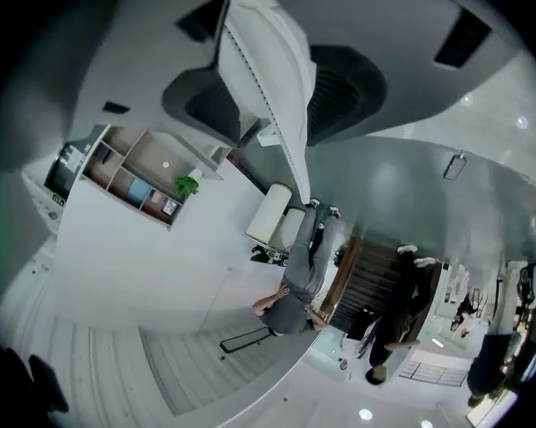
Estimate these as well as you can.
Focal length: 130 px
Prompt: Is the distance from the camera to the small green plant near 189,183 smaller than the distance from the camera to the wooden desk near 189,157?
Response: No

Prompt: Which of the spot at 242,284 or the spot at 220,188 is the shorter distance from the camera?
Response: Looks like the spot at 220,188.

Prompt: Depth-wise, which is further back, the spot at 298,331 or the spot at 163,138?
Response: Farther: the spot at 298,331

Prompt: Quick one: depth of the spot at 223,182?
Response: Maybe 1.428 metres.

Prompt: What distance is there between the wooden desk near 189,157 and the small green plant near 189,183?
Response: The distance is about 0.212 metres.

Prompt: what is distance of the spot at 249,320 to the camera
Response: Somewhere near 2.359 metres.

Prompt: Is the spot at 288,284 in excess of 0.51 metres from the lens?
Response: Yes

